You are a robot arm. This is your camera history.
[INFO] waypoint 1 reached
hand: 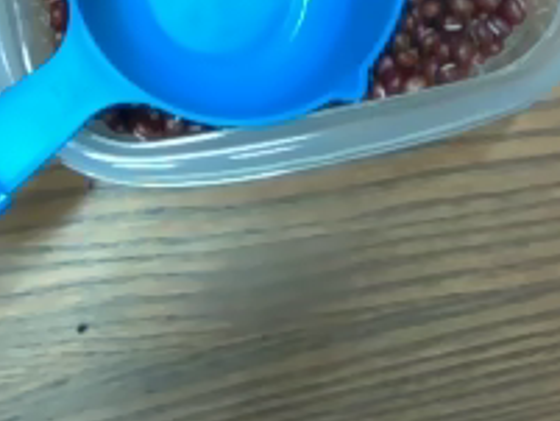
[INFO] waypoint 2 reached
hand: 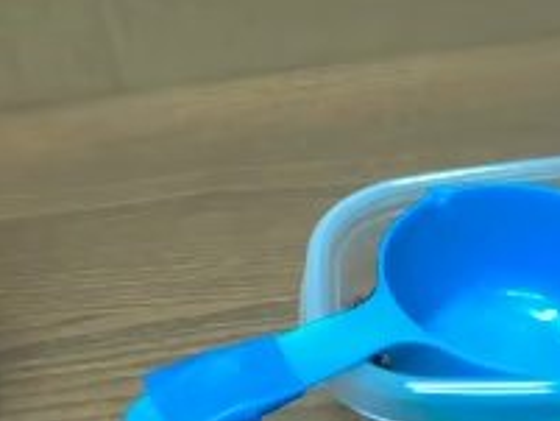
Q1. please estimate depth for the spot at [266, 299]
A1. 42 centimeters

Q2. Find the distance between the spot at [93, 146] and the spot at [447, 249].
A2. 32 centimeters

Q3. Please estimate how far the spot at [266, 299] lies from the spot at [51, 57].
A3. 30 centimeters

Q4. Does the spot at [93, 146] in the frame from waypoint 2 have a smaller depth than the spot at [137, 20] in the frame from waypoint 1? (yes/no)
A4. no

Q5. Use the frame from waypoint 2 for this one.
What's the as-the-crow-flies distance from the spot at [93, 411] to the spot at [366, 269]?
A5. 13 centimeters

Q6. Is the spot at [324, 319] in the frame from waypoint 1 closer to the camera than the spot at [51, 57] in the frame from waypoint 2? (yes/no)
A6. yes

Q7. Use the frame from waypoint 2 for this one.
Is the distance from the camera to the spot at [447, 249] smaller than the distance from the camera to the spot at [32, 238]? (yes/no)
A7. yes

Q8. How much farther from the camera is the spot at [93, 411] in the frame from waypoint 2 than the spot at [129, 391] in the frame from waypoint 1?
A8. 8 centimeters

